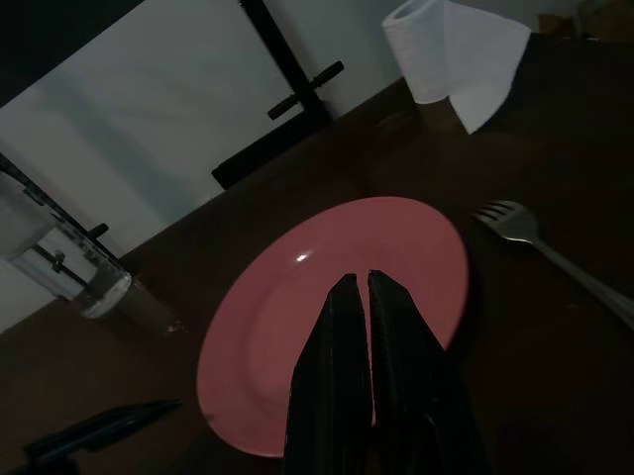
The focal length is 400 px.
What is the distance between the spot at pixel (520, 351) and the fork at (517, 225), measured point to point in cm?
8.8 centimetres

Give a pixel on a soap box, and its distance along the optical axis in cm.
Not found

